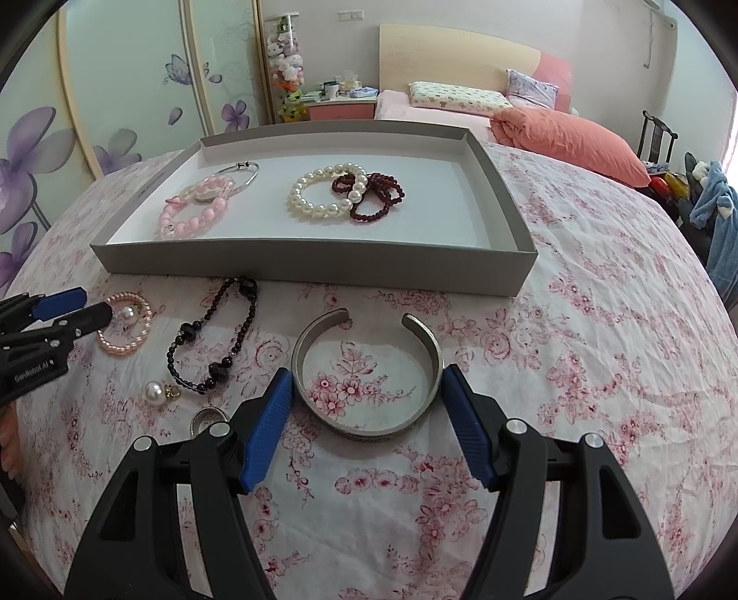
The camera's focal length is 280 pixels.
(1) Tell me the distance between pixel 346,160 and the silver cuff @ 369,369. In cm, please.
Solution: Approx. 21.4 centimetres.
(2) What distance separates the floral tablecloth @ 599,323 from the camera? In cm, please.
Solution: Approx. 13.7 centimetres.
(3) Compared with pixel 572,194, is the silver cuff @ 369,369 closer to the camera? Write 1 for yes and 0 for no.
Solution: 1
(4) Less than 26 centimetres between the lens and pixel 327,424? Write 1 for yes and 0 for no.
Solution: 1
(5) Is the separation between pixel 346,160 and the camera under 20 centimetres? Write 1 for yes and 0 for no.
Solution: 0
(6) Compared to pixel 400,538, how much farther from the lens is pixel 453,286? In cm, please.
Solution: Approx. 6.7 centimetres.
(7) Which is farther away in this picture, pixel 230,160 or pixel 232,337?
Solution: Pixel 230,160.
